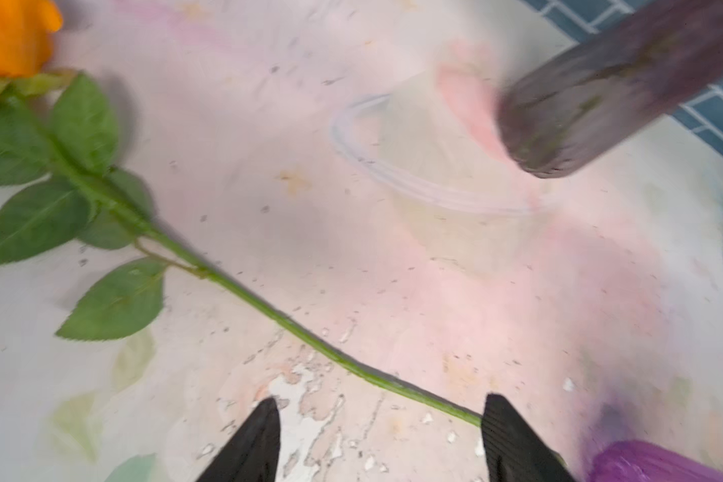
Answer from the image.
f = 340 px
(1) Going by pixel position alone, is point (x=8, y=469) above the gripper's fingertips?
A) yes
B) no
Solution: B
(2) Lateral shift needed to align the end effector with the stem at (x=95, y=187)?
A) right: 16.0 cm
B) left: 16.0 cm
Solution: B
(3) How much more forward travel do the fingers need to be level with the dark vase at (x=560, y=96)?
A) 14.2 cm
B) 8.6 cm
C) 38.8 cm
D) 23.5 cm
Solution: D
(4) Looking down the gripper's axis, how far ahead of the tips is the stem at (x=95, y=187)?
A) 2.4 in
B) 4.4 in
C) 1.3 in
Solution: B
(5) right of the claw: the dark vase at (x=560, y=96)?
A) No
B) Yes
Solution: B
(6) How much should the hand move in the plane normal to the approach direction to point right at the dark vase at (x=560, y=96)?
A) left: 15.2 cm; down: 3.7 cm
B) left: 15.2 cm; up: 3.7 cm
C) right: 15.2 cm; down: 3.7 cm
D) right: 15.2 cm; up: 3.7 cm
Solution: D
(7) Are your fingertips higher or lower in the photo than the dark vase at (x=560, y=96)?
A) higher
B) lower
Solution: B
